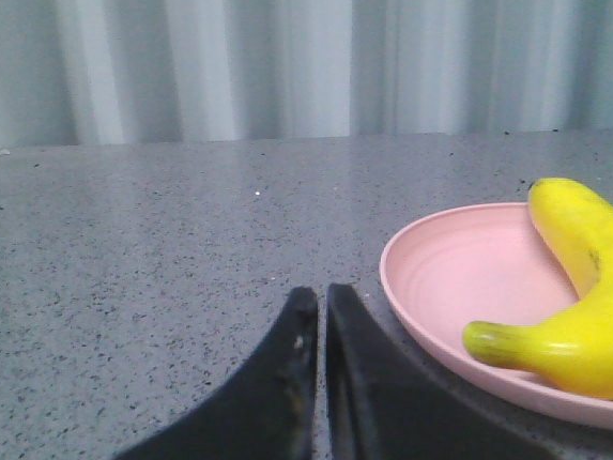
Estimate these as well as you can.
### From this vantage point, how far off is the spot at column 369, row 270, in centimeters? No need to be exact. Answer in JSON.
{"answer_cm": 35}

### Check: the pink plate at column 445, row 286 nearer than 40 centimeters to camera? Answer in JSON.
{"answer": true}

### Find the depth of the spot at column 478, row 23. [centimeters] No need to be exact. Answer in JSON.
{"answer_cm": 64}

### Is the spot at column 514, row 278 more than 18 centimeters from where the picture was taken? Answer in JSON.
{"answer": true}

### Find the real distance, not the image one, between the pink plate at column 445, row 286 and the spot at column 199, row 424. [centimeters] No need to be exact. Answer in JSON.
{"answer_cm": 28}

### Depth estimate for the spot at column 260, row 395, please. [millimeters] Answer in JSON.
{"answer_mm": 71}

